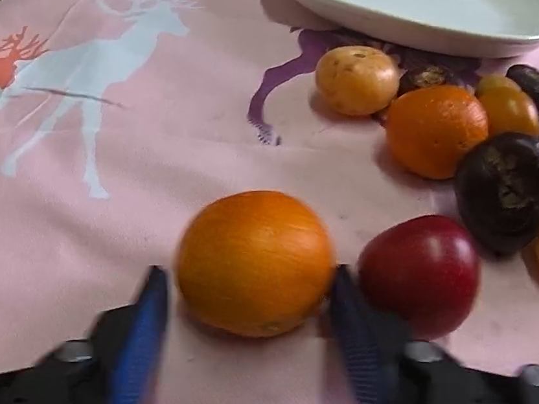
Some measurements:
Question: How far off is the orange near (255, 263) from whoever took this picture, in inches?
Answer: 4.0 in

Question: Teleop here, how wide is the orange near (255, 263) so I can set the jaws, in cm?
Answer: 4.4 cm

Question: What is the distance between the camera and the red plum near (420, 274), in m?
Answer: 0.098 m

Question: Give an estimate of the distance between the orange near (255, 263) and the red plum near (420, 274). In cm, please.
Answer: 4.4 cm

